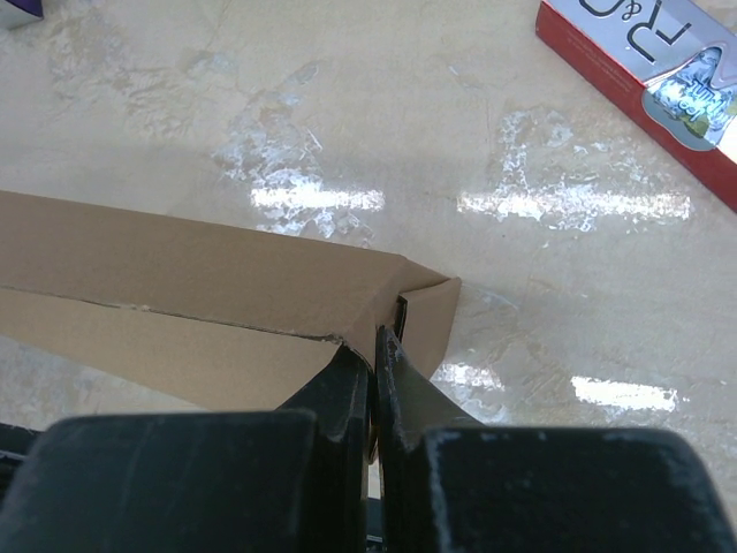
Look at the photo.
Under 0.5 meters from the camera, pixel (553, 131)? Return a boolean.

true

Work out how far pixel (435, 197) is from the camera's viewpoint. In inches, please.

~12.9 inches

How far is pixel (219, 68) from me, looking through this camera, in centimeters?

~37.3 centimeters

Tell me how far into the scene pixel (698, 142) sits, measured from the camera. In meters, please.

~0.252 meters

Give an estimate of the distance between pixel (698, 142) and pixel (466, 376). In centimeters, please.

~20.2 centimeters

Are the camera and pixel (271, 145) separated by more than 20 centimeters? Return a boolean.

true

